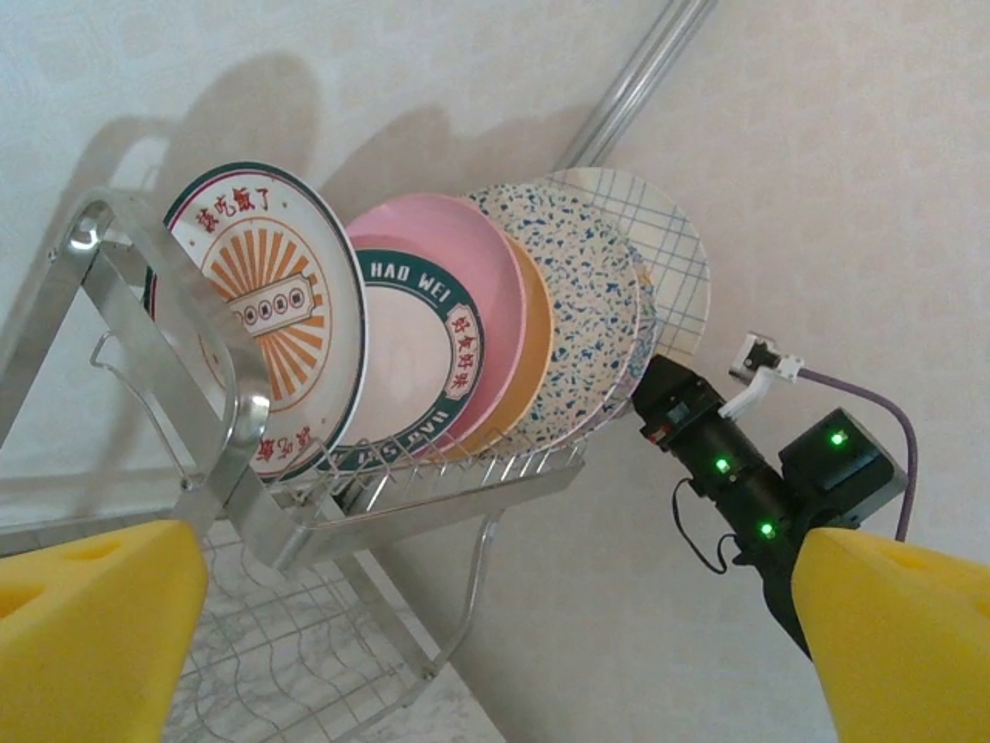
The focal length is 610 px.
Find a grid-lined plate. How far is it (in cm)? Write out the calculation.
Pixel: (655, 223)
Endpoints: (592, 168), (703, 331)
Apparent size = sqrt((703 - 592)**2 + (331 - 168)**2) = 197 px
True size ~ 18.5 cm
Depth = focal length * true size / apparent size = 610 * 18.5 / 197 = 57.3 cm
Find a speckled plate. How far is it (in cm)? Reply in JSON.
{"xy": [579, 251], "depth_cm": 51.6}
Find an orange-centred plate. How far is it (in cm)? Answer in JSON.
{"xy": [537, 352], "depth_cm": 43.2}
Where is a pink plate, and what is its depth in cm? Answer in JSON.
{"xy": [438, 228], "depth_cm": 45.2}
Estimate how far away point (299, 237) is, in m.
0.33
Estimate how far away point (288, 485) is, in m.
0.30
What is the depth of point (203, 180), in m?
0.34
